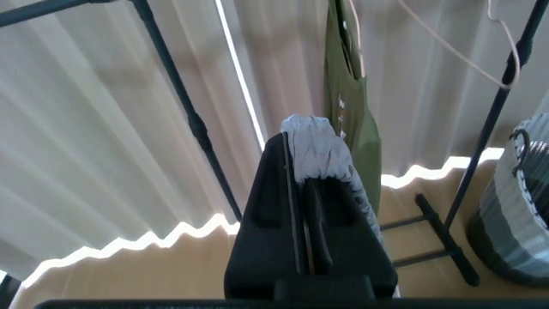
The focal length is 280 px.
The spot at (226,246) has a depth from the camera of 122.6cm.
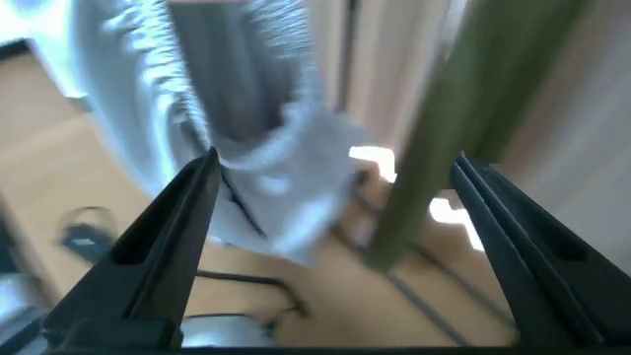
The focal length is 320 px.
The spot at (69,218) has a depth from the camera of 126.7cm.
